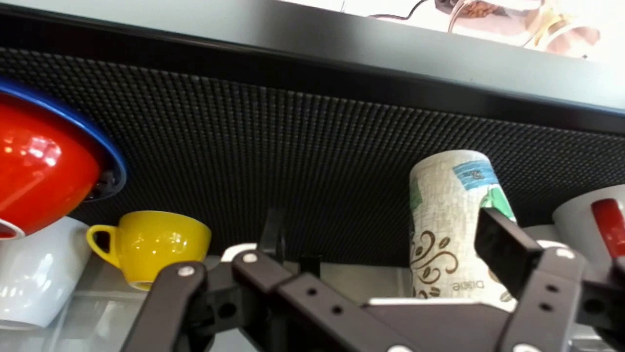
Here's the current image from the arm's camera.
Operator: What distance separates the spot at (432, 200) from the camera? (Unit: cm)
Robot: 24.0cm.
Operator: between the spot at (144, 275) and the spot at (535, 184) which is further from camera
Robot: The spot at (144, 275).
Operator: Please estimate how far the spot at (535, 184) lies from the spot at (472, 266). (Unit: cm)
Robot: 13.3cm.
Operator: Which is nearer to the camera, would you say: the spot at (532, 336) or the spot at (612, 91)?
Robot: The spot at (532, 336).
